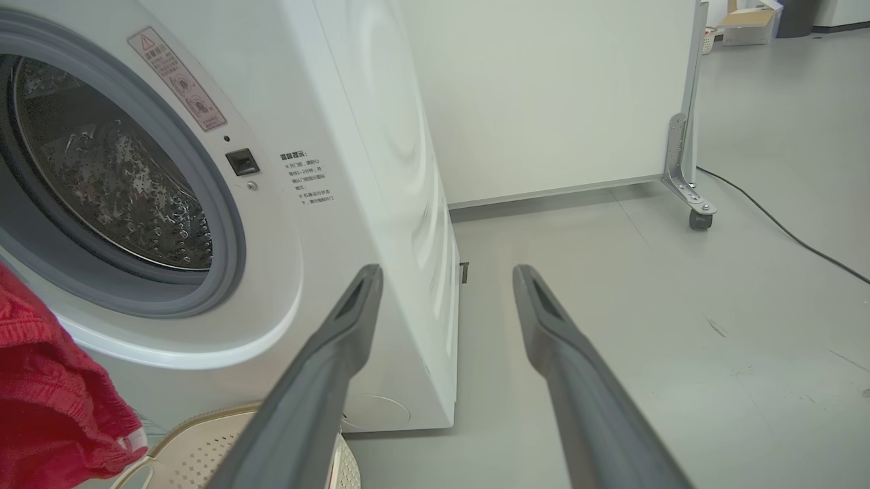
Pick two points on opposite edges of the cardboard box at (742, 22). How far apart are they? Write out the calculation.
Real span ≈ 31.2 cm
Opposite edges: (722, 22), (779, 22)
Span in the image = 779 − 722 = 57 px
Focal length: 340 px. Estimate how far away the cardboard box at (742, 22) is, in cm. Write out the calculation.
Depth = focal length × real span / span in the image = 340 × 31.2 / 57 = 186.1 cm
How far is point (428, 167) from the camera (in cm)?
55.3
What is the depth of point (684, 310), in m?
0.561
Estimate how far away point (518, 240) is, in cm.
84.1
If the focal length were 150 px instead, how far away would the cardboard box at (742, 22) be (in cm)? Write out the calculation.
Depth = focal length × real span / span in the image = 150 × 31.2 / 57 = 82.1 cm
